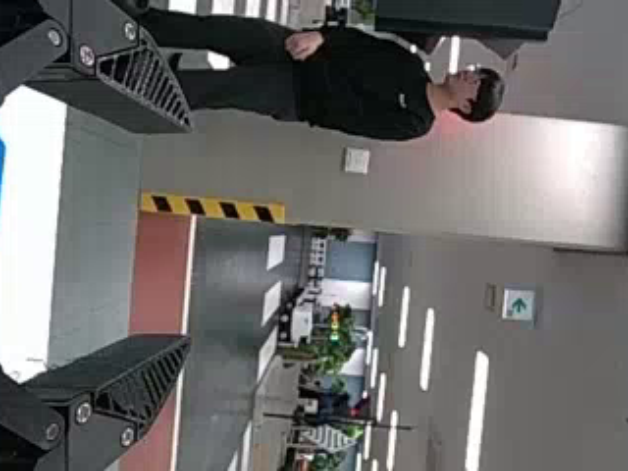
- The spot at (432, 442) — depth, in cm?
- 562 cm
- Given the spot at (391, 216) and the spot at (8, 189), return the one closer to the camera.
- The spot at (8, 189)
- Would you say the spot at (165, 281) lies more than 700 cm from where the camera is? Yes or no?
- No
